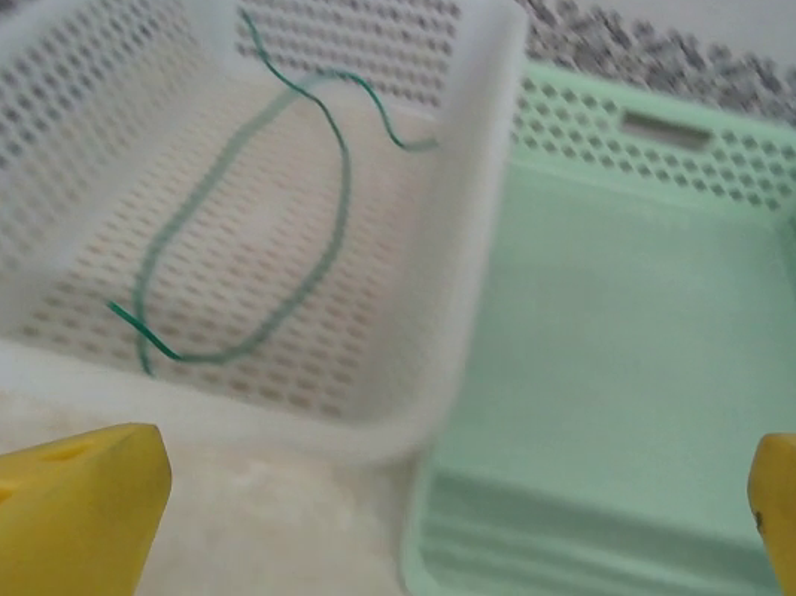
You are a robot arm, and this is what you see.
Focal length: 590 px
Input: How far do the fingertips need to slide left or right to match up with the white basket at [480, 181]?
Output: right: 1.0 cm
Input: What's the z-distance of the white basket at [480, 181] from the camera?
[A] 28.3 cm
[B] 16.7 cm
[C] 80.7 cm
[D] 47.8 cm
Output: A
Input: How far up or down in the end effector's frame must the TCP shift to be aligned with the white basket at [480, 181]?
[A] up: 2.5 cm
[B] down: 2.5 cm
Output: B
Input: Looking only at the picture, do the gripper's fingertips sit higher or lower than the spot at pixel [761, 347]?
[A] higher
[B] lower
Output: B
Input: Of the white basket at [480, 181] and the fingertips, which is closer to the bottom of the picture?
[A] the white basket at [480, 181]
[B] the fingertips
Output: B
